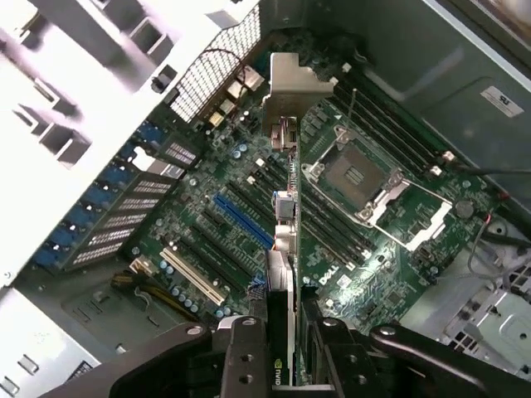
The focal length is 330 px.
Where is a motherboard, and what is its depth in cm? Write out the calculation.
Location: (390, 215)
Edges: (198, 123), (409, 307)
Apparent size = sqrt((409 - 198)**2 + (307 - 123)**2) = 280 px
Physical size ~ 30.3 cm
Distance = focal length * physical size / apparent size = 330 * 30.3 / 280 = 35.7 cm
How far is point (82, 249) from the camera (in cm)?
26.5
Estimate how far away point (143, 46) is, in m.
0.354
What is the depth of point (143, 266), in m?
0.338
